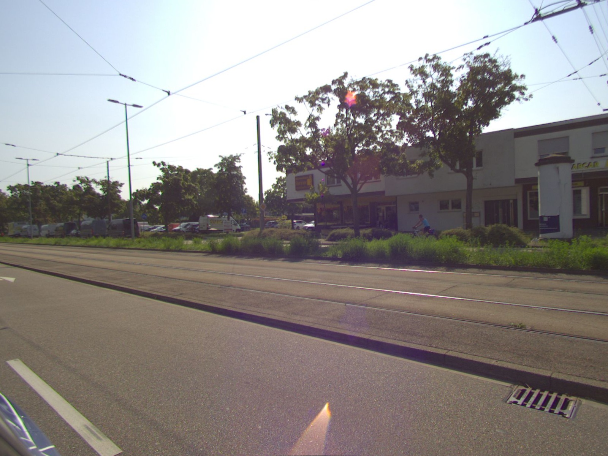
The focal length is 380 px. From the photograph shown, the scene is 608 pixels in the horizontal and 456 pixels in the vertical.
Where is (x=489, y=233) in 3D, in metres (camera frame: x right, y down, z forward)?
(9.64, 0.26, 19.38)

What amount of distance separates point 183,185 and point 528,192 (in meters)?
34.0

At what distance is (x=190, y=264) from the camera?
15006mm

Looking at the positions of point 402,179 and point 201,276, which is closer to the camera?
point 201,276

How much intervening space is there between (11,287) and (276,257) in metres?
8.56

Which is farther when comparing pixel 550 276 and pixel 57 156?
pixel 57 156

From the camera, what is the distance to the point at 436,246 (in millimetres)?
11560

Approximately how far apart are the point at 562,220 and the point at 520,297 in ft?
46.1

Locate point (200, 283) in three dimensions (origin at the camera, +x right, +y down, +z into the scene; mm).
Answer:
(-2713, 1419, 10048)

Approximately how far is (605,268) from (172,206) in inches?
1692

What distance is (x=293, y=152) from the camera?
2388cm

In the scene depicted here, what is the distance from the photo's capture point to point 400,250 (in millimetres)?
12014

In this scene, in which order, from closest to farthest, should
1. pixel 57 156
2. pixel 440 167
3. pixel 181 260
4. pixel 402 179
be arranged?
1. pixel 181 260
2. pixel 57 156
3. pixel 440 167
4. pixel 402 179

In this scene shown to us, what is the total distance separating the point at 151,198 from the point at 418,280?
4139 centimetres

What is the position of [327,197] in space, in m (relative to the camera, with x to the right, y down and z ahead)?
(2.09, -2.65, 33.22)

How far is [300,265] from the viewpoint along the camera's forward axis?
42.7 feet

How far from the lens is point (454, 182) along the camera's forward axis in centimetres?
2780

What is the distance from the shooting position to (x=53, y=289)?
10.4 metres

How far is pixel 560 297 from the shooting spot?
6.44 meters

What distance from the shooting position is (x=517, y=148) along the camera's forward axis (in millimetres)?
24904

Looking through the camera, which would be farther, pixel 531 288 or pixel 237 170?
pixel 237 170

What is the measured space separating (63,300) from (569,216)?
20.2 m

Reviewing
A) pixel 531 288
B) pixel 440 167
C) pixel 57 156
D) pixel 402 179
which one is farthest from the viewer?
pixel 402 179
